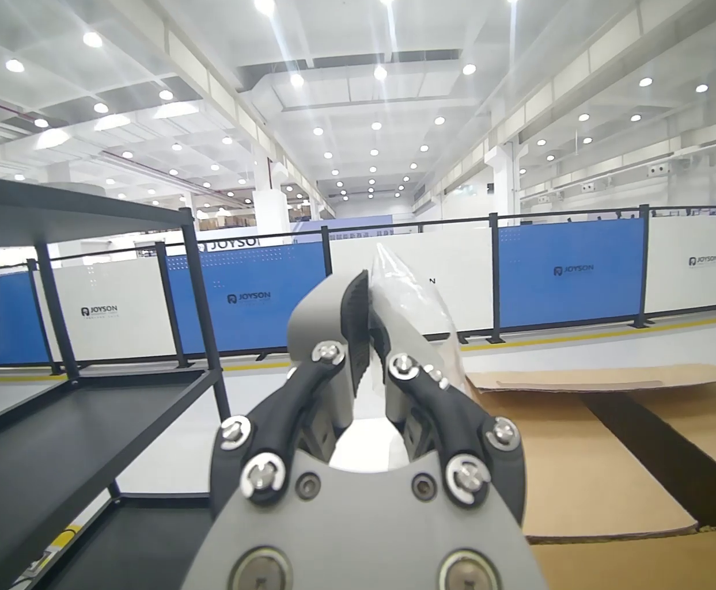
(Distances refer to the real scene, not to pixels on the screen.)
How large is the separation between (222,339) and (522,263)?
2789 mm

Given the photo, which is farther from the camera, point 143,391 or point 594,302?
point 594,302

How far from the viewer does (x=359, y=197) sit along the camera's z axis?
7967mm

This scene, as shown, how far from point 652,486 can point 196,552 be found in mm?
791

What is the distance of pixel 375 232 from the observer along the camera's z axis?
95.64 inches

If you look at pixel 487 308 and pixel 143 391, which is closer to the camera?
pixel 143 391

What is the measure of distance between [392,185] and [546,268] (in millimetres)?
6264

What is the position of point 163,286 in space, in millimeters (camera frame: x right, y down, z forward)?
(-1729, -77, 2447)

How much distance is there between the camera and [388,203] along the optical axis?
26.086 ft

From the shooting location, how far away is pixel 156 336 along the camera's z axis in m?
2.537

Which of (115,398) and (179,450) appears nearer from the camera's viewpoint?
(115,398)

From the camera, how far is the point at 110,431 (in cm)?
41.8

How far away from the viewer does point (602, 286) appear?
7.728 ft

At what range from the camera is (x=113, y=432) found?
1.353ft

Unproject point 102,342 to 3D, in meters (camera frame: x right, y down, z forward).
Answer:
(-2.413, 0.452, 2.556)

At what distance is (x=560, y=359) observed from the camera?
6.513 ft

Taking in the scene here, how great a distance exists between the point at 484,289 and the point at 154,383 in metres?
2.419
